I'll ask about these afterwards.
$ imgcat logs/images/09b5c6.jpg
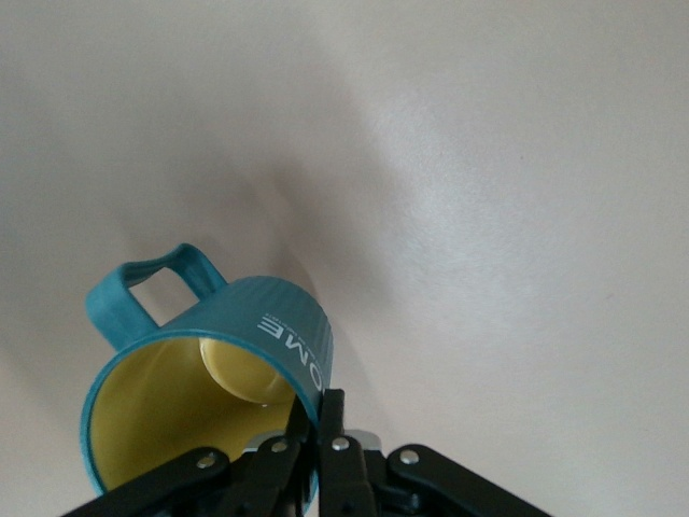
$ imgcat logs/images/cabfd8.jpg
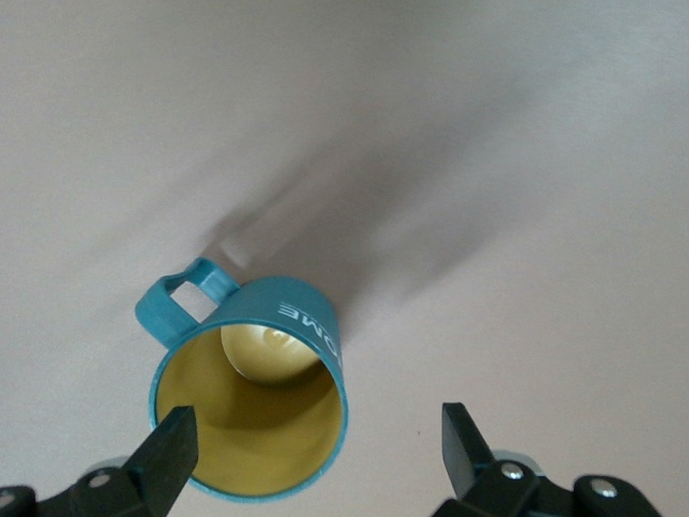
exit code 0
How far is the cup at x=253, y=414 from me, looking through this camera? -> Approx. 231 mm.
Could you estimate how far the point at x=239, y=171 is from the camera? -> Approx. 243 mm.
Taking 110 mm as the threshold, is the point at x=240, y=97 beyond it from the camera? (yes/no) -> Yes.
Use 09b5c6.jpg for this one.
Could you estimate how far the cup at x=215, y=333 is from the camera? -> Approx. 132 mm.
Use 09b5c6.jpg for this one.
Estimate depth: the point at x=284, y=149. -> Approx. 241 mm.
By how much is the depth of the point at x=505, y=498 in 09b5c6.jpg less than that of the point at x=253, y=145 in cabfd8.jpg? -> 147 mm.
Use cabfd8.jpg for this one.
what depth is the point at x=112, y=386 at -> Approx. 265 mm.
